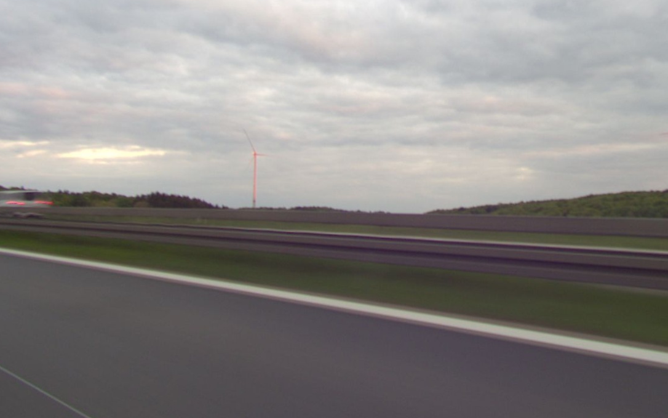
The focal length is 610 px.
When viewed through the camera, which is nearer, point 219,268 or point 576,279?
point 576,279

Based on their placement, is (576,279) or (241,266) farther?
(241,266)

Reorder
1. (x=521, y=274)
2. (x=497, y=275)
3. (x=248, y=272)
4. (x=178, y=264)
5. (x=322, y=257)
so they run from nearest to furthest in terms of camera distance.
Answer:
1. (x=521, y=274)
2. (x=497, y=275)
3. (x=322, y=257)
4. (x=248, y=272)
5. (x=178, y=264)

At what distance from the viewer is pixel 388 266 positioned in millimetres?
10121

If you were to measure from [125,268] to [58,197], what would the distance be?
29845 mm

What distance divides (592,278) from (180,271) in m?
8.00

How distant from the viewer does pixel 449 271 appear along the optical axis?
8.82 metres

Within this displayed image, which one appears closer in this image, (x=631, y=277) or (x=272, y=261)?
(x=631, y=277)

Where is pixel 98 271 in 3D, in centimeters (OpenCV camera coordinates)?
(-457, 117, 1294)

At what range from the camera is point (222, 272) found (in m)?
11.5

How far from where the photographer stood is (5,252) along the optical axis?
60.0 feet

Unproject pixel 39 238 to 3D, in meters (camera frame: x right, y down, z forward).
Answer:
(-8.77, 0.83, 20.01)

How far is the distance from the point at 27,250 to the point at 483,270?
48.0 feet

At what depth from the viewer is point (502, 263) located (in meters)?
7.40

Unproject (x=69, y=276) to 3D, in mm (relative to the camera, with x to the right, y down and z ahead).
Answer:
(-4903, 1203, 12397)

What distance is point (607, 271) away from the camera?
20.9 feet

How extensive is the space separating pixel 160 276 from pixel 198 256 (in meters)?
2.11

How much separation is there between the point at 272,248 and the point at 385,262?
2.69 metres

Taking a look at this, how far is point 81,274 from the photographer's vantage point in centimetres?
1251

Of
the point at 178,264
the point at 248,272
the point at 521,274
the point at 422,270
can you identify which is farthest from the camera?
the point at 178,264

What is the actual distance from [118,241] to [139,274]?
3.75m

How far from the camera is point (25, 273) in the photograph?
1309 centimetres

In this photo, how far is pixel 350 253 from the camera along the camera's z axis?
9412 millimetres
